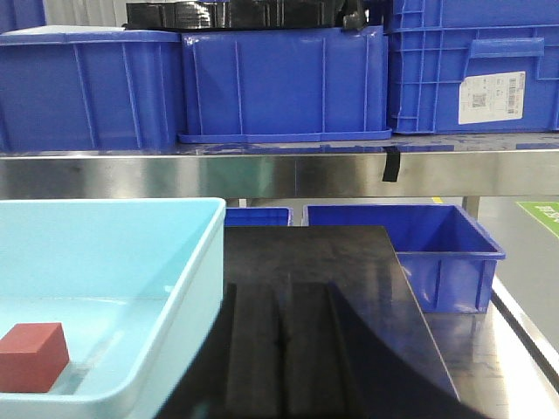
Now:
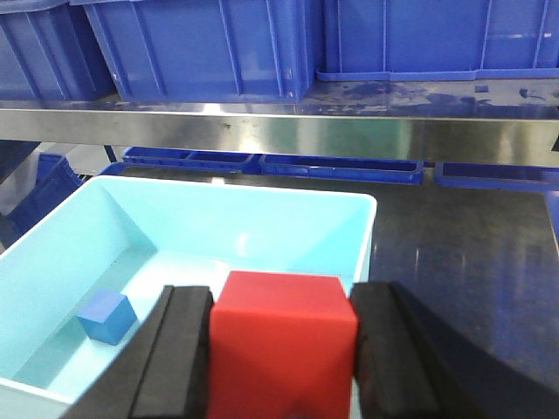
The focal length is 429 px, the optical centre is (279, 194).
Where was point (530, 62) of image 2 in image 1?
[361, 127]
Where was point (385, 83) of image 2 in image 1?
[243, 144]
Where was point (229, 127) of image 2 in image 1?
[78, 170]
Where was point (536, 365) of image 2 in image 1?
hidden
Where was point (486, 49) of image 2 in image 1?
[325, 116]
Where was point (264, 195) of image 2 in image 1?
[106, 205]
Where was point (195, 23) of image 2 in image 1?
[49, 74]
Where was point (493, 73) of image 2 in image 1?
[334, 136]
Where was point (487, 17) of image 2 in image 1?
[323, 89]
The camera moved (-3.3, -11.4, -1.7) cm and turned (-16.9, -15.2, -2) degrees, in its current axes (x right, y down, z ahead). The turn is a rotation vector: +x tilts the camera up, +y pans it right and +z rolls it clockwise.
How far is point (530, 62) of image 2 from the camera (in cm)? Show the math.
Same point in image 1: (361, 127)
Lens distortion: small
With the camera's turn undone = (361, 127) rotated by (16.9, 15.2, 2) degrees = (511, -23)
Disparity in y = -23 - 62 = -85 px
Pixels from centre = -23 - 194 = -217 px
Depth = (focal length × move down - pixels from centre × move ahead) / disparity = (429 × (-11.4) - (-217) × (-1.7)) / (-85) = (-4890.6 - 368.9) / (-85) = -5259.5 / (-85) = 61.9 cm
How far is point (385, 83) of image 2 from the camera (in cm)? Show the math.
Same point in image 1: (243, 144)
Lens distortion: small
With the camera's turn undone = (243, 144) rotated by (16.9, 15.2, 2) degrees = (365, 5)
Disparity in y = 5 - 83 = -78 px
Pixels from centre = 5 - 194 = -189 px
Depth = (focal length × move down - pixels from centre × move ahead) / disparity = (429 × (-11.4) - (-189) × (-1.7)) / (-78) = (-4890.6 - 321.3) / (-78) = -5211.9 / (-78) = 66.8 cm
